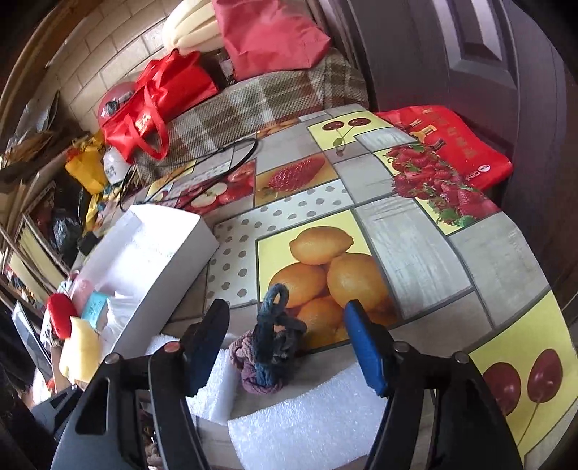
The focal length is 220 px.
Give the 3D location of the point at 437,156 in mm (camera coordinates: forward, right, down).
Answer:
(197, 173, -101)

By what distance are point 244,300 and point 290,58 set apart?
511 mm

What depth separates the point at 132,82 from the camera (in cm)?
50.2

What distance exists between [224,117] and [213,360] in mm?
587

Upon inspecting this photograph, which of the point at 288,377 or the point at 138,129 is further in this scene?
the point at 138,129

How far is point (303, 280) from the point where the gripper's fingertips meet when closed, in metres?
0.04

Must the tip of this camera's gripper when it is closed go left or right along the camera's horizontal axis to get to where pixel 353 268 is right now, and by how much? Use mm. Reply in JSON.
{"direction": "right", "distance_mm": 48}

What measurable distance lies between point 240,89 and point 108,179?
68.6 cm

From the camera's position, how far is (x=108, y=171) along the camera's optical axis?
2.089ft

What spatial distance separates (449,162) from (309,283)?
0.41 metres

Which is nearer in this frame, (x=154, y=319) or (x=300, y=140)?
(x=154, y=319)

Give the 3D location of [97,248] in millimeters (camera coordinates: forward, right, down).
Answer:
(281, -325, 6)

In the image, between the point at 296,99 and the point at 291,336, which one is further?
the point at 296,99

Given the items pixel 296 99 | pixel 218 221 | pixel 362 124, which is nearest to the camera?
pixel 218 221

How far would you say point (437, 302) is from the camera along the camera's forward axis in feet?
0.37

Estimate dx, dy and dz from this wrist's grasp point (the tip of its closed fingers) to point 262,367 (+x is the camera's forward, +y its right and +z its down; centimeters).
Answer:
(-2.1, -1.4, 3.1)

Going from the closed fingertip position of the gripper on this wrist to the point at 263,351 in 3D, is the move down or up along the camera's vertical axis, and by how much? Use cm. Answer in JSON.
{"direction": "down", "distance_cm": 2.1}

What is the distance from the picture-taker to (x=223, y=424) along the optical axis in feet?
0.34

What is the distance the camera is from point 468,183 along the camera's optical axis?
0.511 feet

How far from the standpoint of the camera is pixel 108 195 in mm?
693

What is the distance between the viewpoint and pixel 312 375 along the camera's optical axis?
0.12 m

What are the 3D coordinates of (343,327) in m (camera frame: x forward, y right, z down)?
(0.132, 0.037, 0.053)

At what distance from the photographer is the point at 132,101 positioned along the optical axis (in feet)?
1.41

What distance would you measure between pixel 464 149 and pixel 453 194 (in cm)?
31.9

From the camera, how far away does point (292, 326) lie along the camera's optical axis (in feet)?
0.40

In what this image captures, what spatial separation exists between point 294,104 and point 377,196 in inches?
16.15

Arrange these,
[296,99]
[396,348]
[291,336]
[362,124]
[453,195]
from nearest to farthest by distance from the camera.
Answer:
[396,348]
[291,336]
[453,195]
[362,124]
[296,99]
